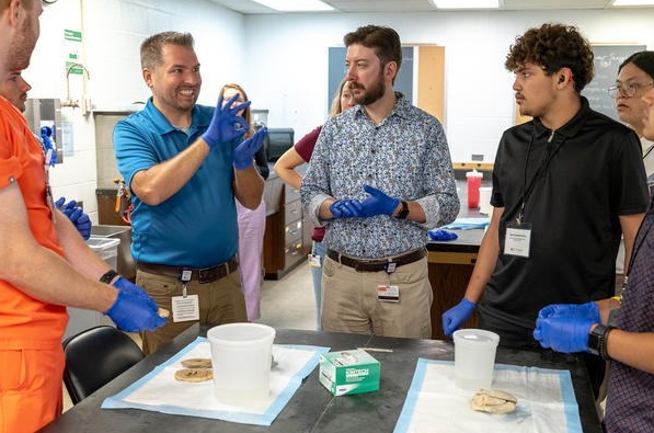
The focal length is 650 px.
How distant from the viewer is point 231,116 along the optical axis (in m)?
2.33

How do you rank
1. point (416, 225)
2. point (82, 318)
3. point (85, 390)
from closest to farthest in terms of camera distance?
1. point (85, 390)
2. point (416, 225)
3. point (82, 318)

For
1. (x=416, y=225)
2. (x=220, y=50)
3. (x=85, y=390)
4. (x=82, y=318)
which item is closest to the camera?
(x=85, y=390)

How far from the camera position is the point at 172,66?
2.42 metres

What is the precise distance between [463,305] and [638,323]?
0.79 meters

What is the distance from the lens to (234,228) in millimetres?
2526

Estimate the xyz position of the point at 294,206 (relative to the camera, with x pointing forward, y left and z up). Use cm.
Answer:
(606, 30, 9)

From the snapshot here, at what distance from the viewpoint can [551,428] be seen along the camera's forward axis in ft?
4.31

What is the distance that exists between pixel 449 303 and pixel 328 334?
1647 mm

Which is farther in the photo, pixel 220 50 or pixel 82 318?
pixel 220 50

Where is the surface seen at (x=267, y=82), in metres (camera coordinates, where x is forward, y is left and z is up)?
(7.95, 0.71, 1.62)

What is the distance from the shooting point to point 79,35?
15.6 ft

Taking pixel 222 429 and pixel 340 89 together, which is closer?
pixel 222 429

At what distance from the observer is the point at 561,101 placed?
206 cm

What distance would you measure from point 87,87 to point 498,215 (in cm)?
360

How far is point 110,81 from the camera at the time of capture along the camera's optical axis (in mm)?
5131

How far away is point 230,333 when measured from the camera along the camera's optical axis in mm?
1467

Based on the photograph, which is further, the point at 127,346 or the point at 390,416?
the point at 127,346

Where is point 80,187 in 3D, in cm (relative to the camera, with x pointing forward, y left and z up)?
(472, 176, 20)

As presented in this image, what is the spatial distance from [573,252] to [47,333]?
58.1 inches

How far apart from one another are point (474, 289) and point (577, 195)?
46cm

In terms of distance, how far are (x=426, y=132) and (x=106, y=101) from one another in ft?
11.1

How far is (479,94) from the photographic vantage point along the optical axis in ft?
24.3
